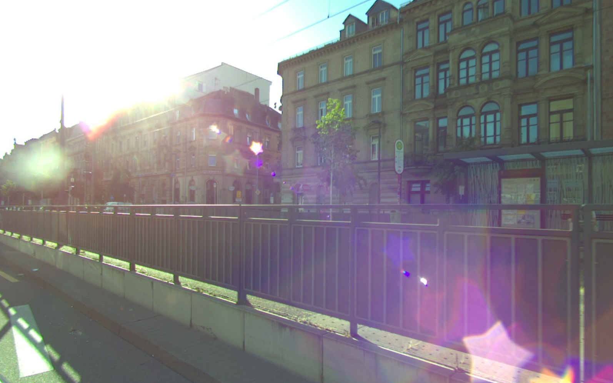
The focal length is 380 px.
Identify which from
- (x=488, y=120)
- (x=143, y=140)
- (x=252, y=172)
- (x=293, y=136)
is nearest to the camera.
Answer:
(x=488, y=120)

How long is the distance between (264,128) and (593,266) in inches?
1990

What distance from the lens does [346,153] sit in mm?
17401

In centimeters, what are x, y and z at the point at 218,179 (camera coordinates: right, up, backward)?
(-1140, 146, -4973)

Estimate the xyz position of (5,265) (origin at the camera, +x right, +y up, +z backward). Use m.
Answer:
(-7.60, -1.80, -9.69)

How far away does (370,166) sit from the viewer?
31.8 m

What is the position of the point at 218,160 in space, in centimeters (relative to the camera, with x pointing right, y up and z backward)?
(-1143, 388, -4983)

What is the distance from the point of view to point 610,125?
21266 mm

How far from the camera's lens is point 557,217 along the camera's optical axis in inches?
465

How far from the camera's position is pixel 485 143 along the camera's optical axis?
978 inches

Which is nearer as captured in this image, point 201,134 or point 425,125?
point 425,125

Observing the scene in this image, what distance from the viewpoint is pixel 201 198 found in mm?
49434

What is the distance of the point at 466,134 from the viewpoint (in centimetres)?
2580

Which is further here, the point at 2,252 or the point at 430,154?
the point at 430,154

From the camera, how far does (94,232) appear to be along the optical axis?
6930 millimetres

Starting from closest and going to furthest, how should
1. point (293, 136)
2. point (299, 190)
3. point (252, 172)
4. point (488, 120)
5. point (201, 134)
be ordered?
point (488, 120)
point (293, 136)
point (299, 190)
point (201, 134)
point (252, 172)

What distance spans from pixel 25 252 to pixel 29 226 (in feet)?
2.49

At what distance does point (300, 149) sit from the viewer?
126 feet

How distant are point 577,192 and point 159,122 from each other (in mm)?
56520

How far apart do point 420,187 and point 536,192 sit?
17082mm

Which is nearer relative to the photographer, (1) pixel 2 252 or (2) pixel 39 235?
(2) pixel 39 235

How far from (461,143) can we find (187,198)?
1508 inches

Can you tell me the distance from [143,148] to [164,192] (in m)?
10.2
